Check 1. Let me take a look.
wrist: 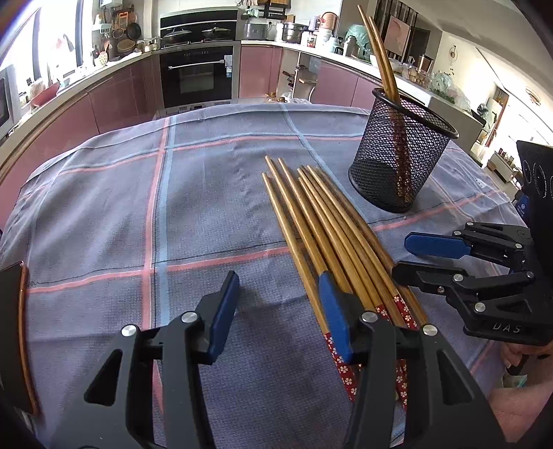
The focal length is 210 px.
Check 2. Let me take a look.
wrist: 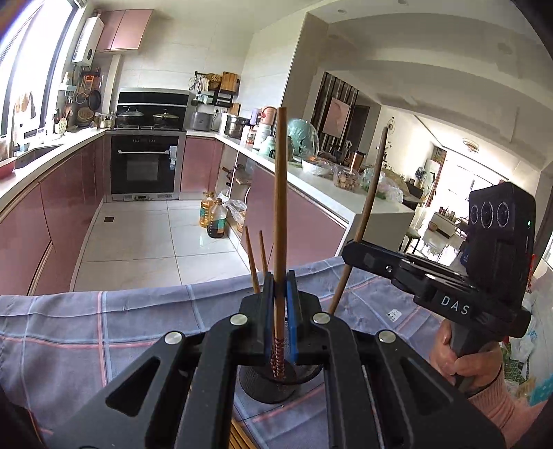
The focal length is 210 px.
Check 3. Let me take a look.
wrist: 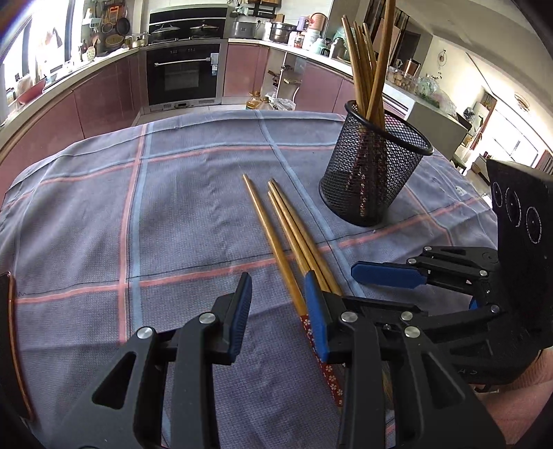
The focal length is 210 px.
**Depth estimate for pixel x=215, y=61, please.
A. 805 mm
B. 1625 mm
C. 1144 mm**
B

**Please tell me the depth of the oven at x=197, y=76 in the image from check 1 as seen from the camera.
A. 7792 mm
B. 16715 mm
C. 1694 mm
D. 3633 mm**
C

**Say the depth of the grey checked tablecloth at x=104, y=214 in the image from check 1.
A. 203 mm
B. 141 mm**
B

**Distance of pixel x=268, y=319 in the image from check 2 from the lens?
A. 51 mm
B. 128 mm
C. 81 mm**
C

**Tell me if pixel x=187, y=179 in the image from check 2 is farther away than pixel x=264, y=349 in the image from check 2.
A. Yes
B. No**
A

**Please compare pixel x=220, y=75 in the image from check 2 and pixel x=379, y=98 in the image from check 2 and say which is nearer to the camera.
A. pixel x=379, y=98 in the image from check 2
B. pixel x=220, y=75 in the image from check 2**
B

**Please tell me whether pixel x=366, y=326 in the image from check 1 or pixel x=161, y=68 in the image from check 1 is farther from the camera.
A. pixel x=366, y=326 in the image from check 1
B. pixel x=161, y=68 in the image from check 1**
B

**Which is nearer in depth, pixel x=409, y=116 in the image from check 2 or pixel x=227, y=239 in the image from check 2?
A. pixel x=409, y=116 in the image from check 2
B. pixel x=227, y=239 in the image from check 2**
B

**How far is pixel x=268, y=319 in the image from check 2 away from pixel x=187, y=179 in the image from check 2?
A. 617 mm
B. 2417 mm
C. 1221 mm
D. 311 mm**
B

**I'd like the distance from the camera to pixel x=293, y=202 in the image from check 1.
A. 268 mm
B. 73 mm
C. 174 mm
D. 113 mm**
C

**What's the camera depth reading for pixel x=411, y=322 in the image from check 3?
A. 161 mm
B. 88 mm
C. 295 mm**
B

